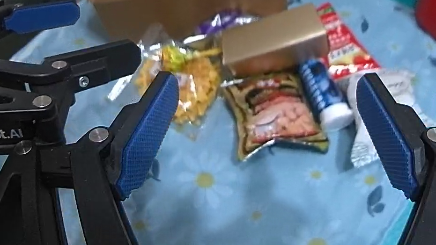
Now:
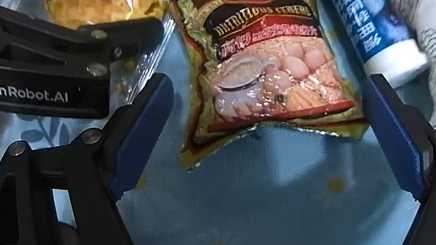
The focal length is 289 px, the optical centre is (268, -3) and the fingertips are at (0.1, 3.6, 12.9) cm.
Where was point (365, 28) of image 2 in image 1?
[318, 98]
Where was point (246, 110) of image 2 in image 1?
[269, 133]
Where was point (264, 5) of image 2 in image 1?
[274, 88]
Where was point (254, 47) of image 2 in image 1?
[271, 107]
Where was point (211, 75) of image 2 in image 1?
[250, 121]
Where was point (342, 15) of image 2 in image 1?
[308, 92]
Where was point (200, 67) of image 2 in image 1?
[243, 118]
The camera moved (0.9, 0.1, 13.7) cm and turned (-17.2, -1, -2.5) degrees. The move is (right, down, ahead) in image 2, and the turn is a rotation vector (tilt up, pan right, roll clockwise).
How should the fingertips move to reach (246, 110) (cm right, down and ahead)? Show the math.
In image 1: (269, 133)
Lens distortion: too large to triangulate
Estimated depth ≈ 9.7 cm
Right of the camera ≈ -0.8 cm
Down from the camera ≈ 4.0 cm
From the fingertips = (right, down, depth) - fingertips = (-0.8, 4.0, 9.7) - (0.1, 3.6, 12.9) = (-0.9, 0.4, -3.2) cm
If I closed now, would that point be between the fingertips? maybe
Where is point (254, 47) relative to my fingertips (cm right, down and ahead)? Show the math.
In image 1: (271, 107)
Lens distortion: too large to triangulate
Estimated depth ≈ 11.4 cm
Right of the camera = (x - centre x) × depth / focal length = (254 - 268) × 11.4 / 289 = -0.6 cm
Down from the camera = (y - centre y) × depth / focal length = (47 - (-3)) × 11.4 / 289 = 2.0 cm
From the fingertips = (right, down, depth) - fingertips = (-0.6, 2.0, 11.4) - (0.1, 3.6, 12.9) = (-0.7, -1.6, -1.5) cm
If I closed now, would that point be between the fingertips? no
